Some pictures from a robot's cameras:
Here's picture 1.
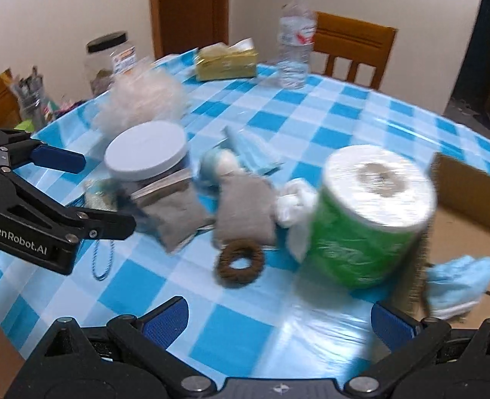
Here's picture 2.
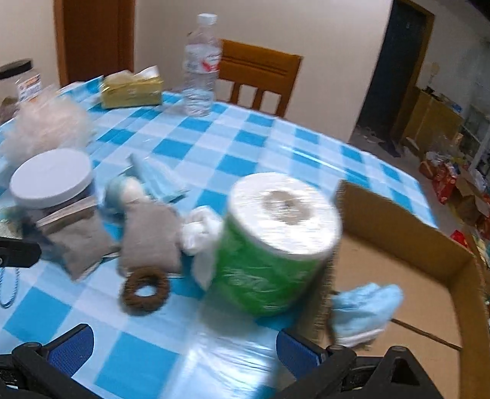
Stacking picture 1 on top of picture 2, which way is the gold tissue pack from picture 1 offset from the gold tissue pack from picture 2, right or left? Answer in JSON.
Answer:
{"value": "right"}
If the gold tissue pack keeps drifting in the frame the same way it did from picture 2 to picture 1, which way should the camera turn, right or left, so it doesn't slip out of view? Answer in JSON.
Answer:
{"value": "right"}
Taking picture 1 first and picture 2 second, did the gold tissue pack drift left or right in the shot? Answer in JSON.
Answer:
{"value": "left"}
